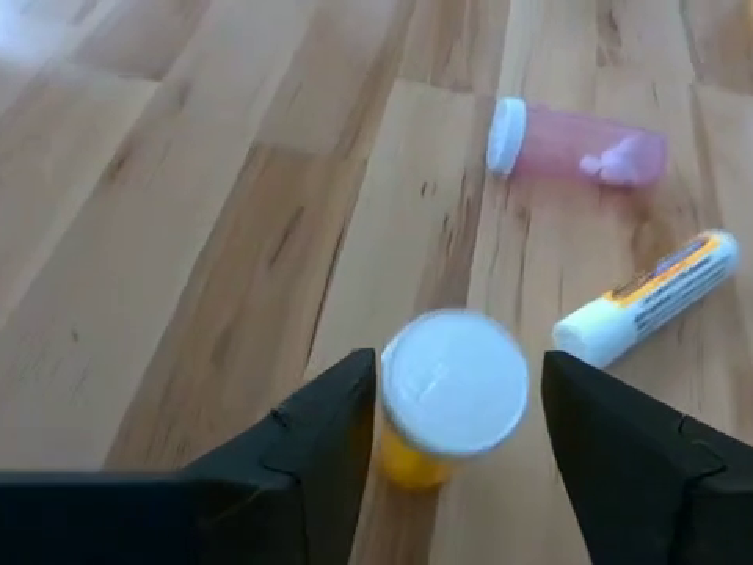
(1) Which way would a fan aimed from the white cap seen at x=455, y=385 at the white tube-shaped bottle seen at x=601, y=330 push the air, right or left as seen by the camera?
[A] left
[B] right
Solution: [B] right
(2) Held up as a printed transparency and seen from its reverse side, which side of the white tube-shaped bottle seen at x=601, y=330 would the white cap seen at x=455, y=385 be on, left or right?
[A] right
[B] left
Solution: [A] right
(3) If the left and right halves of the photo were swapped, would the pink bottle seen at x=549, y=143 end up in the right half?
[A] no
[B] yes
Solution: [A] no
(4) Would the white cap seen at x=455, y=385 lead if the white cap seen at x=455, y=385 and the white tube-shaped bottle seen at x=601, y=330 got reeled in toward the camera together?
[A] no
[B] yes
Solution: [B] yes
